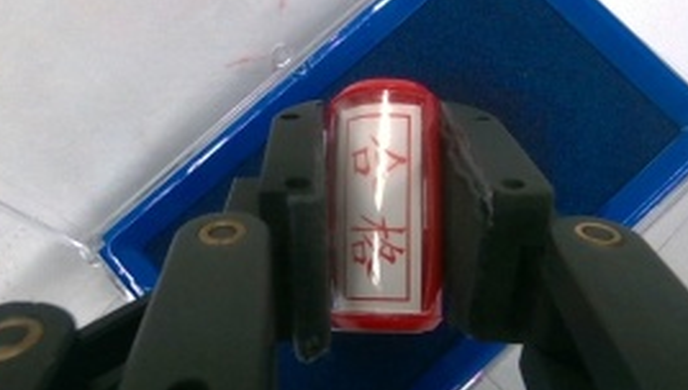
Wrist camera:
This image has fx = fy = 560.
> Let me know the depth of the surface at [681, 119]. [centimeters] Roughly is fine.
~13 centimetres
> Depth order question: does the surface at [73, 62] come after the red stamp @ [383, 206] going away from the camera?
yes
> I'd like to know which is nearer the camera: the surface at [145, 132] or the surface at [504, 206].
the surface at [504, 206]
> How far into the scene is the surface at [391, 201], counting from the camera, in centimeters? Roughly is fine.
~10 centimetres
